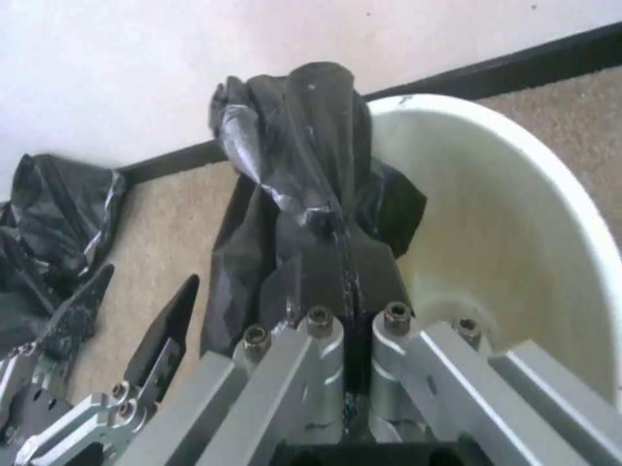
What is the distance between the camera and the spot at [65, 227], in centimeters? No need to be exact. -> 57
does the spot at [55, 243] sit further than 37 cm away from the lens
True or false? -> True
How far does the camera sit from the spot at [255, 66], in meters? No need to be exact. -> 0.47
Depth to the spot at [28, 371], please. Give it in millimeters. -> 206
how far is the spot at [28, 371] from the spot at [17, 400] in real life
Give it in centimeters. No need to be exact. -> 2
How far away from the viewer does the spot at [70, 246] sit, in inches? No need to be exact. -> 23
